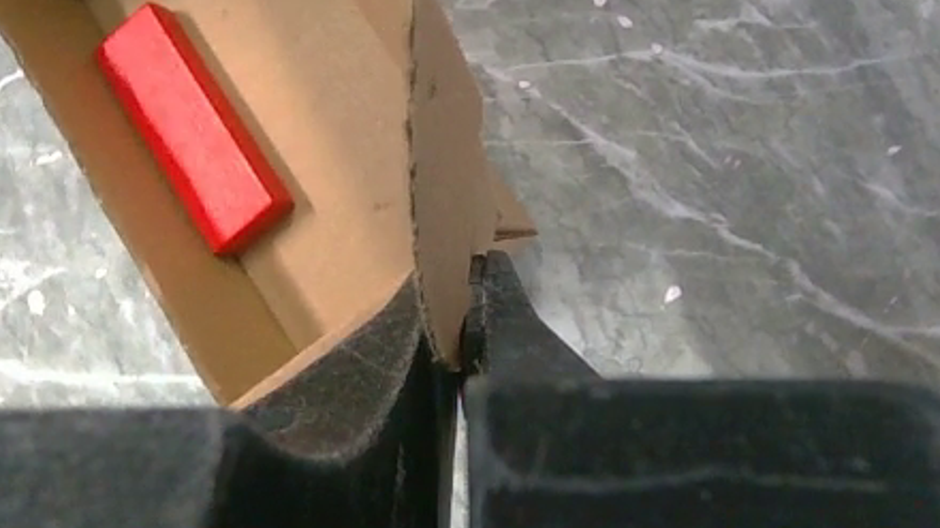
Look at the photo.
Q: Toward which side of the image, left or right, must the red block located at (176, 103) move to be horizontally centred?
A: right
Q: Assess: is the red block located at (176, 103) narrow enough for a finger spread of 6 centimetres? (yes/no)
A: yes
